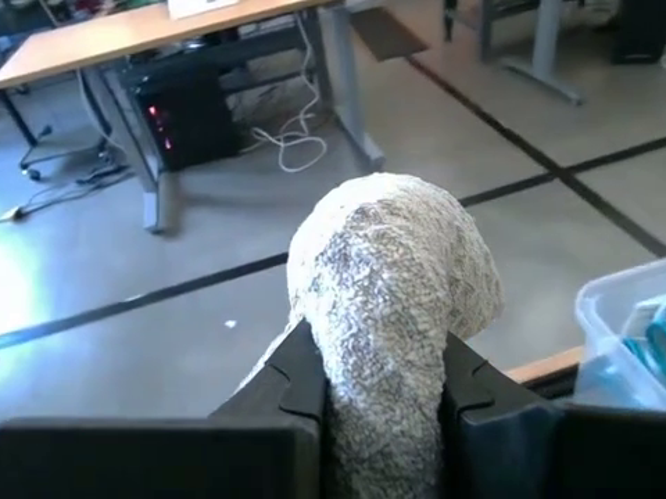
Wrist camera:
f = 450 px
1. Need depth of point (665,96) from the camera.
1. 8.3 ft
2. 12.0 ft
1.
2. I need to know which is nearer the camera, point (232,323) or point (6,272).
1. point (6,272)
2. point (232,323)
2.
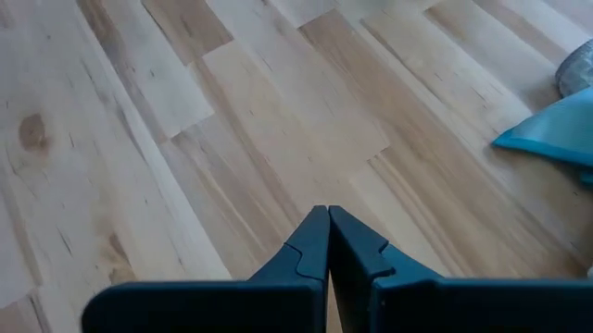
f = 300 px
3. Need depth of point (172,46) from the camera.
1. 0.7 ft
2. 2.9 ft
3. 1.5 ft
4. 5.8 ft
1.
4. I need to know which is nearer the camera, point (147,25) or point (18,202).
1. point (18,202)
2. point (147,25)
1.
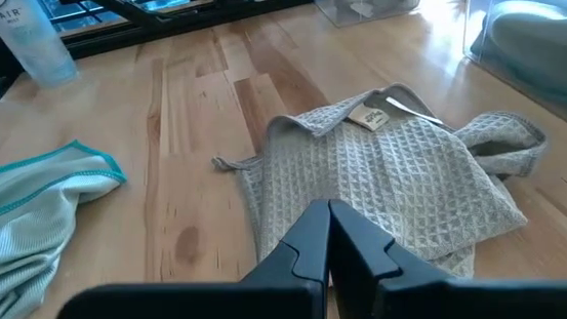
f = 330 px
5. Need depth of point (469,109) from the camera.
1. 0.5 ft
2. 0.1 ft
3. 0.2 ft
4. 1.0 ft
4.
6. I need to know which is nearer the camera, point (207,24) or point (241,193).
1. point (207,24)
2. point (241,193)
2.
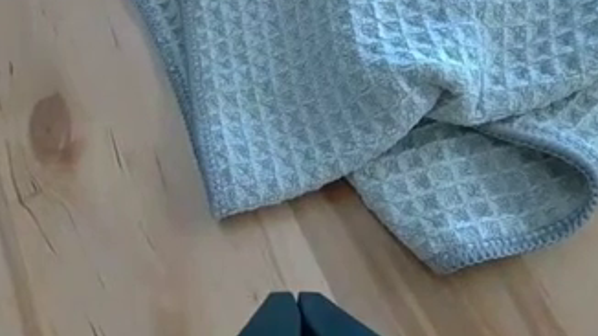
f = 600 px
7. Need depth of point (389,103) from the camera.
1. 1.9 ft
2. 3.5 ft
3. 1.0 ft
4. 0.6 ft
4.
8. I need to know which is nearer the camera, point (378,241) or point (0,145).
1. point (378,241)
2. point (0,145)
1.
